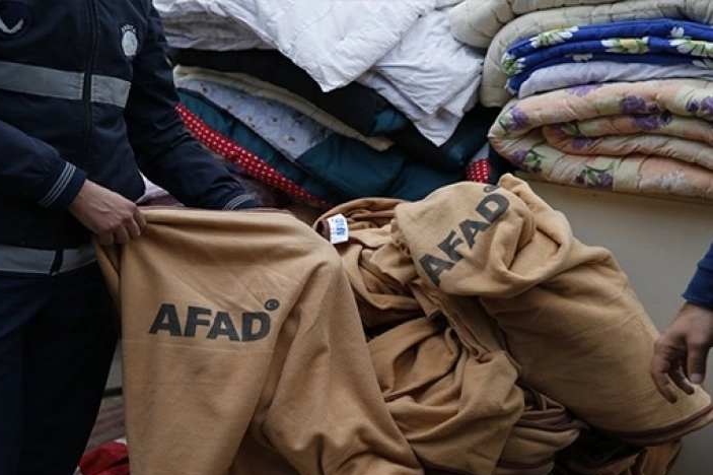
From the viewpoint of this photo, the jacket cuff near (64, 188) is 109.6 inches away.
